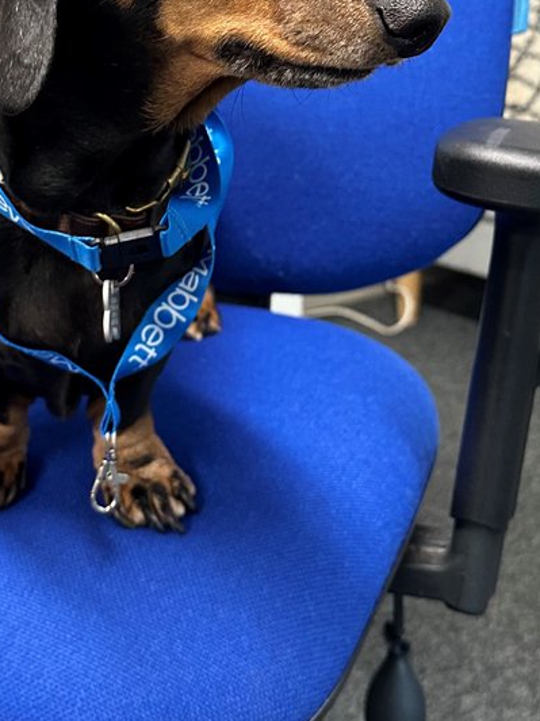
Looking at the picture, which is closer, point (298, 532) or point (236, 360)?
point (298, 532)

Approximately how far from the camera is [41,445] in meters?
0.75

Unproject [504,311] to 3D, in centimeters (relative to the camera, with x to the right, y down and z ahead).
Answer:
(14, -3, 66)

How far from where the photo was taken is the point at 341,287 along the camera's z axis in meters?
0.95

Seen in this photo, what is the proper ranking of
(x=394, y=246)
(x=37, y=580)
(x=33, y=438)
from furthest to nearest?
1. (x=394, y=246)
2. (x=33, y=438)
3. (x=37, y=580)

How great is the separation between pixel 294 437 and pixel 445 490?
108 cm

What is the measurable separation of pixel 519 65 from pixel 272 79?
6.88 ft

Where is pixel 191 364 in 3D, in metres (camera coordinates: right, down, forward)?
(-0.06, 0.00, 0.84)

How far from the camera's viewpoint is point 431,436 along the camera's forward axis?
795mm

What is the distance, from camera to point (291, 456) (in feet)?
2.33

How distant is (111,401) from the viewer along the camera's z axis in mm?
639

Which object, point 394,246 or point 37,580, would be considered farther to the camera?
point 394,246

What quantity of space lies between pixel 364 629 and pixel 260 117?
0.46 m

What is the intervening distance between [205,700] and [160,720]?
0.07ft

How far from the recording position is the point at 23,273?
647 mm

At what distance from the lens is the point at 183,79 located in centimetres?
61

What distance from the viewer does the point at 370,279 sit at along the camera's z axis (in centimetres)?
93

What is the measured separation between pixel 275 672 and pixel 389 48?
307 millimetres

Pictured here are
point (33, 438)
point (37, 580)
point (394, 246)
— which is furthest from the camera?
point (394, 246)

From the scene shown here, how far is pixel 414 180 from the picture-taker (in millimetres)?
873

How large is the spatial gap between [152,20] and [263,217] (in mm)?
347

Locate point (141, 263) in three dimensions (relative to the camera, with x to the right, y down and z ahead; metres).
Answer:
(-0.08, -0.06, 0.66)

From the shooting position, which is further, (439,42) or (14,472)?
(439,42)
